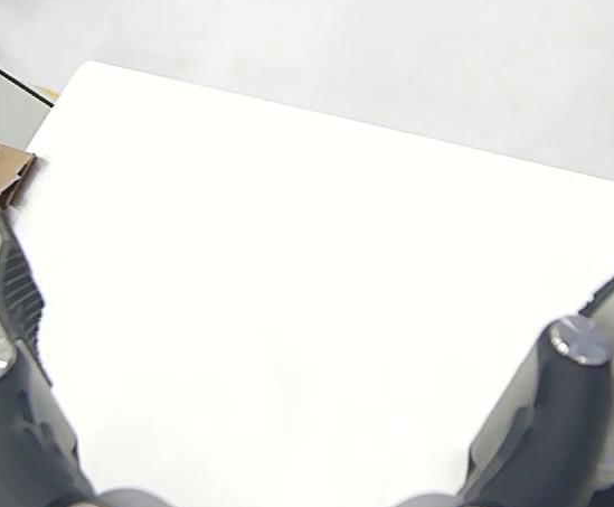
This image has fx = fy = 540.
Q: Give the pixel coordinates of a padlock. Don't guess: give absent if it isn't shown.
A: absent
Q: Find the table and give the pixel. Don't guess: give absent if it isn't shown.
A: (274, 325)
